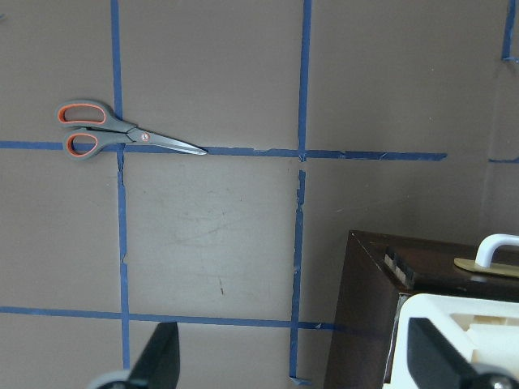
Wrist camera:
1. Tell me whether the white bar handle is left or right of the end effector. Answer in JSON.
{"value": "right"}
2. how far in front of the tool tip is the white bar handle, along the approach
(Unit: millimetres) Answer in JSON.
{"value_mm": 171}
